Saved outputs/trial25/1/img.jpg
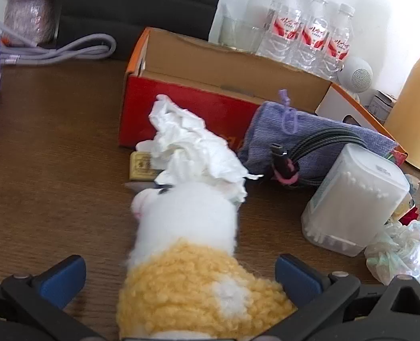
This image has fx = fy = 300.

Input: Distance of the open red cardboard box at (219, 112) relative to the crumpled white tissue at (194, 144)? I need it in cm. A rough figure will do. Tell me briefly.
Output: Roughly 7 cm.
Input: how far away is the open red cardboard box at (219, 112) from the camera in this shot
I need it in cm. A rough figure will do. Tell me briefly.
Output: 26 cm, roughly.
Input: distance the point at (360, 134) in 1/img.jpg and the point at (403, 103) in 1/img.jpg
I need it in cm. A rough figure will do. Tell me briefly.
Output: approx 41 cm
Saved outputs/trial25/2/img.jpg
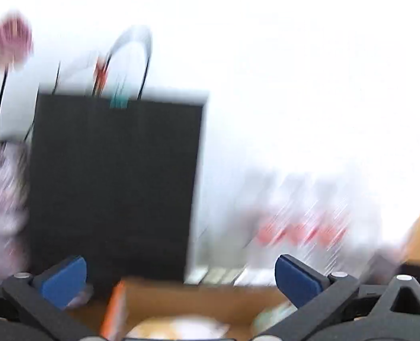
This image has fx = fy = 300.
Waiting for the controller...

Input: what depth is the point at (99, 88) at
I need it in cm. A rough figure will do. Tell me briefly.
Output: Approximately 45 cm.
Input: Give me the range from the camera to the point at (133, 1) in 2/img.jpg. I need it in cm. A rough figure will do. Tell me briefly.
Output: It's 47 cm away.
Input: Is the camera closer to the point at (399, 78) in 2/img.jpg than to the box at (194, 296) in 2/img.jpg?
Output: no
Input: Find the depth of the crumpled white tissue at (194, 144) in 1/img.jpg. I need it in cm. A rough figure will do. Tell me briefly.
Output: Somewhere near 20 cm.
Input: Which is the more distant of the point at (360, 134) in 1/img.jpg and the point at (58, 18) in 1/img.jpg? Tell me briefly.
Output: The point at (58, 18) in 1/img.jpg, it's more distant.
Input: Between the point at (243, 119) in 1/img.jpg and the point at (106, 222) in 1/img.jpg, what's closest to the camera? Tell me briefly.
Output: The point at (106, 222) in 1/img.jpg is closest.
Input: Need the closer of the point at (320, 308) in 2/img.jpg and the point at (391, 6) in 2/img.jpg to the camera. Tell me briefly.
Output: The nearer one is the point at (320, 308) in 2/img.jpg.
